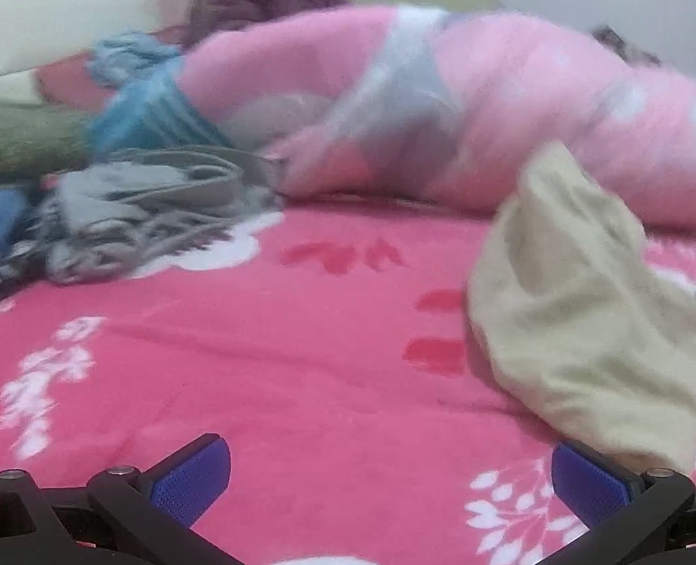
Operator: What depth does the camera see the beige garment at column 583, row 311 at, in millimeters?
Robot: 318 mm
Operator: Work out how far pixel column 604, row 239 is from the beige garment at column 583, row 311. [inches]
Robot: 2.6 in
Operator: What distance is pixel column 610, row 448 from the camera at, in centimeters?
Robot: 24.8 cm
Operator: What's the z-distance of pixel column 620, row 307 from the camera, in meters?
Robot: 0.309 m
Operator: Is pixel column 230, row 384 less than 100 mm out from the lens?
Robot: no
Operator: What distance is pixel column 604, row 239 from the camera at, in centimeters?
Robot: 34.4 cm
